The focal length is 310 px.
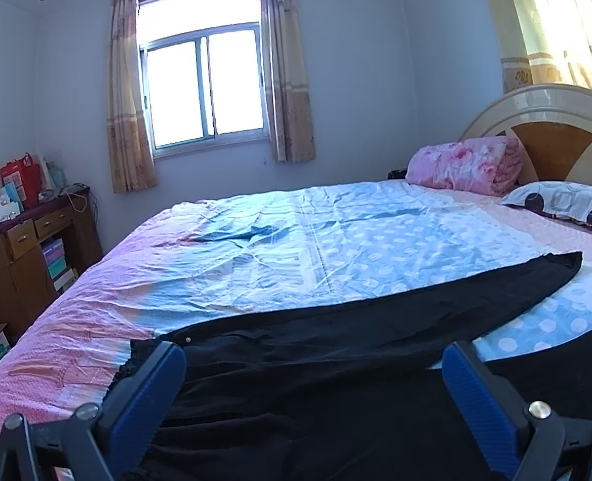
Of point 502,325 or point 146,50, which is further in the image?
point 146,50

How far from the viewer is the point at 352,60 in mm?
2174

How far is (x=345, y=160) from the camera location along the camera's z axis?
7.888 ft

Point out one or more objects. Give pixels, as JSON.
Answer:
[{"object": "red bag", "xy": [23, 178]}, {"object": "wooden desk", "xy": [28, 259]}]

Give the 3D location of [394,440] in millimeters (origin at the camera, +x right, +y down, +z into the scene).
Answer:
(93, 193, 243)

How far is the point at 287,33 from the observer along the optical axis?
197.3 cm

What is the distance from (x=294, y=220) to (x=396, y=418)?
81.6cm

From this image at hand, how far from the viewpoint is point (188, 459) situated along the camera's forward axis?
8.93 inches

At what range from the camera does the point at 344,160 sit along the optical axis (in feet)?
7.89

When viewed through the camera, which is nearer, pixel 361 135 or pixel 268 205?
pixel 268 205

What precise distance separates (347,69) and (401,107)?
54.6 centimetres

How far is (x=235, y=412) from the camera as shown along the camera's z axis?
11.60 inches

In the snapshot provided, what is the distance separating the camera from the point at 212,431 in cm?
26.2

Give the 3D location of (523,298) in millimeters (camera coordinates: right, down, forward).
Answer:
(389, 96, 420)

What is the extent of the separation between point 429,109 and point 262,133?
1.33 meters

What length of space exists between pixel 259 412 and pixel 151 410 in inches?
10.00

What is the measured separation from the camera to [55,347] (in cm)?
39.6
